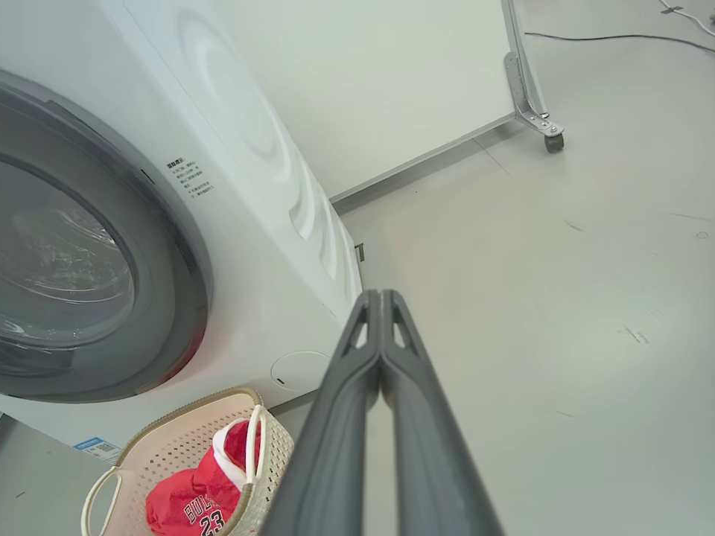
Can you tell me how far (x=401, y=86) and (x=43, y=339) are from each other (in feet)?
2.874

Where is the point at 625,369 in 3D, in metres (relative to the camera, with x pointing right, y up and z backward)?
(0.313, -0.118, -0.402)

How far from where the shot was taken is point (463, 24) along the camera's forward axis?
0.849 m

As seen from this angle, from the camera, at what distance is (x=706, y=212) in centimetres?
49.3

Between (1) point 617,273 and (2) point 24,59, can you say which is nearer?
(2) point 24,59

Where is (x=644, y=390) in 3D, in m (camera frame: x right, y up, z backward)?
(0.319, -0.135, -0.377)

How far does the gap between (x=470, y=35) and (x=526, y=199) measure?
424 millimetres

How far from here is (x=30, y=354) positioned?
0.505 meters

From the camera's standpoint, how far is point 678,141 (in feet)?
2.049

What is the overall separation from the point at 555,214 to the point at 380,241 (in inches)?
15.82

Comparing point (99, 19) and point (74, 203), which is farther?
point (74, 203)

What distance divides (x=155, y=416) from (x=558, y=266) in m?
0.717

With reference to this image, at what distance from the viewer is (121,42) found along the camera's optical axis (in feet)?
1.114

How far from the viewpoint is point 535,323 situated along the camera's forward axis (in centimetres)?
51.3

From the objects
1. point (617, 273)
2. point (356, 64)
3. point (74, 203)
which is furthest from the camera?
point (356, 64)

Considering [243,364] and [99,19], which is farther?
[243,364]

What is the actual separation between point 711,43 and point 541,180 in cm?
51.8

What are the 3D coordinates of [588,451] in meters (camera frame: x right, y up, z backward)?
(0.250, -0.198, -0.365)

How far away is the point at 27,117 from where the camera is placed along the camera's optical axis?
1.076 feet

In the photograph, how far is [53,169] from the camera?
35.9cm

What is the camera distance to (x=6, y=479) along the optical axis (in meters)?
0.915

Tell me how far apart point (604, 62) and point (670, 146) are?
51.5 cm

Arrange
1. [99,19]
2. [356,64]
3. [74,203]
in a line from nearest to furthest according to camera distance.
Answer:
[99,19], [74,203], [356,64]
